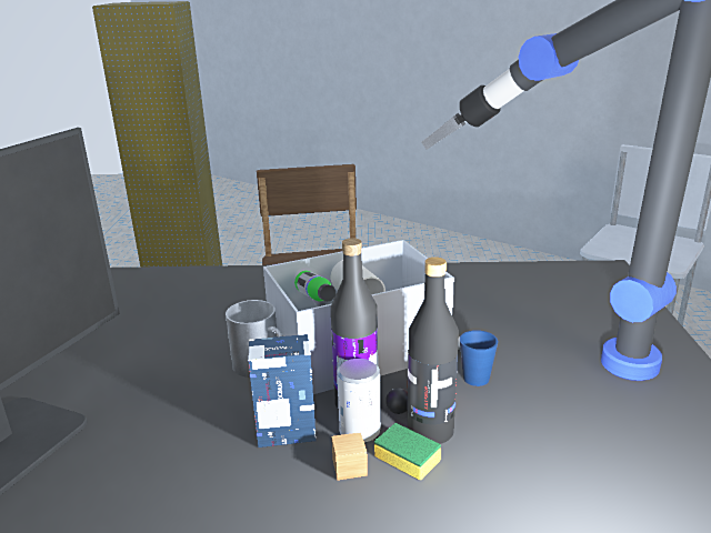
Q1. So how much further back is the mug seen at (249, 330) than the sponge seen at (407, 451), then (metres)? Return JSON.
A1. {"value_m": 0.195}

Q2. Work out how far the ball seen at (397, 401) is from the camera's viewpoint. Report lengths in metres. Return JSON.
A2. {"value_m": 1.057}

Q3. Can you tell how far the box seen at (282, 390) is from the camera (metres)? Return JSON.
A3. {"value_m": 0.974}

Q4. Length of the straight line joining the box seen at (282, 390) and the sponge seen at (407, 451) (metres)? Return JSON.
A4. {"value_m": 0.208}

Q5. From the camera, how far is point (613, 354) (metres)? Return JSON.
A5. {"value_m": 1.161}

